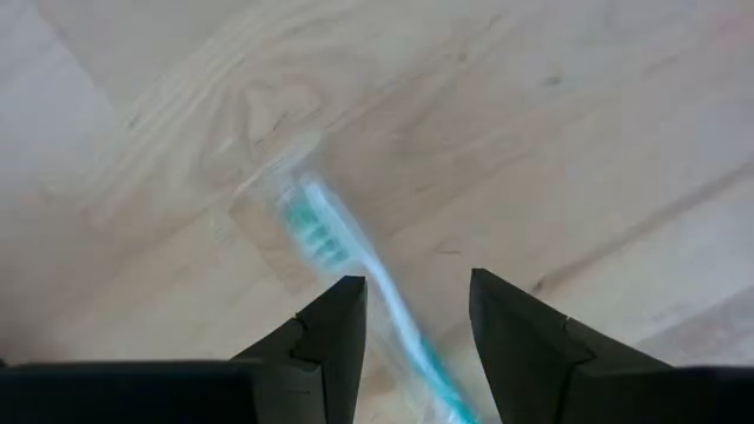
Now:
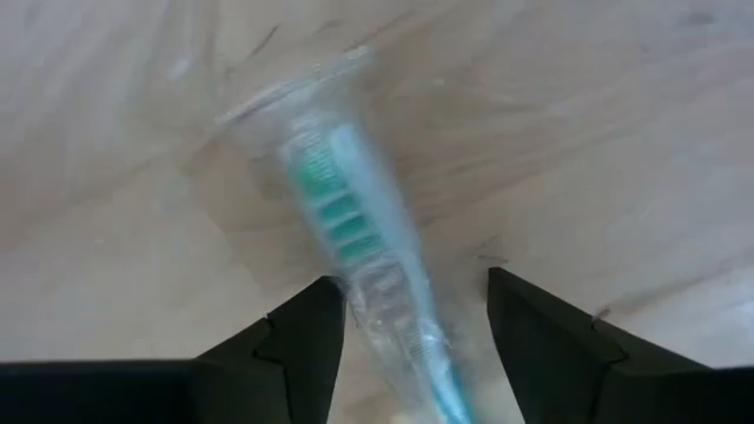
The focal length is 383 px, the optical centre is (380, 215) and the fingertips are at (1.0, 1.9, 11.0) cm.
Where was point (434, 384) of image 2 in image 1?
[412, 358]
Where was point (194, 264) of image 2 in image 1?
[239, 277]
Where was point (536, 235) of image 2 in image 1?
[478, 232]
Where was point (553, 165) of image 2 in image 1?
[481, 182]
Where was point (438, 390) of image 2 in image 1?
[416, 362]
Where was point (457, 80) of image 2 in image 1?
[407, 134]
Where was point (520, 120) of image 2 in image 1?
[453, 155]
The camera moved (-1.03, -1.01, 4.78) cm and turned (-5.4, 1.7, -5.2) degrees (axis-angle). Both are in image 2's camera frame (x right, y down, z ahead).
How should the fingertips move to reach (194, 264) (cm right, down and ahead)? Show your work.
In image 1: (239, 277)
Lens distortion: small
With the camera's turn undone = (239, 277) rotated by (5.4, -1.7, 5.2) degrees = (224, 227)
Parallax in y = 227 − 264 = -37 px
Pixels from centre = 227 − 215 = 12 px
Depth = (focal length × move down − pixels from centre × move ahead) / parallax = (383 × (-1.01) − 12 × 4.78) / (-37) = (-386.83 − 57.36) / (-37) = -444.19 / (-37) = 12.0 cm
Right of the camera = (x − centre x) × depth / focal length = (194 − 380) × 12.0 / 383 = -5.8 cm
Down from the camera = (y − centre y) × depth / focal length = (264 − 215) × 12.0 / 383 = 1.5 cm
From the fingertips = (right, down, depth) − fingertips = (-5.8, 1.5, 12.0) − (1.0, 1.9, 11.0) = (-6.8, -0.4, 1.0) cm
Between the fingers? no
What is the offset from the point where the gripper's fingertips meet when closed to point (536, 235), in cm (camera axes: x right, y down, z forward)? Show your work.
In image 1: (478, 232)
Lens distortion: small
With the camera's turn undone = (478, 232) rotated by (5.4, -1.7, 5.2) degrees = (466, 204)
Parallax in x = 466 − 536 = -70 px
Pixels from centre = 466 − 380 = 86 px
Depth = (focal length × move right − pixels from centre × move ahead) / parallax = (383 × (-1.03) − 86 × 4.78) / (-70) = (-394.49 − 411.08) / (-70) = -805.57 / (-70) = 11.5 cm
Right of the camera = (x − centre x) × depth / focal length = (536 − 380) × 11.5 / 383 = 4.7 cm
Down from the camera = (y − centre y) × depth / focal length = (235 − 215) × 11.5 / 383 = 0.6 cm
From the fingertips = (right, down, depth) − fingertips = (4.7, 0.6, 11.5) − (1.0, 1.9, 11.0) = (3.7, -1.3, 0.5) cm
Between the fingers? maybe
